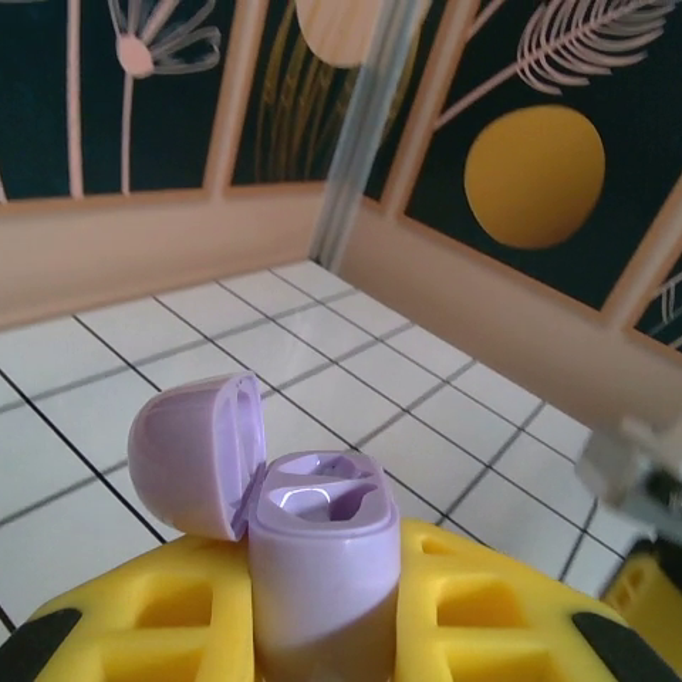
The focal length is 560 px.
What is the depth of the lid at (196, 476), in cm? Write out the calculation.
Real size ≈ 2.0 cm
Edge pixels: (196, 384), (196, 533)
Size in pixels = 533 − 384 = 149 px
Distance = focal length × real size / size in pixels = 560 × 2.0 / 149 = 7.5 cm
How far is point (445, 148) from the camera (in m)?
0.778
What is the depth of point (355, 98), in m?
0.802
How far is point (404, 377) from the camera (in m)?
0.655
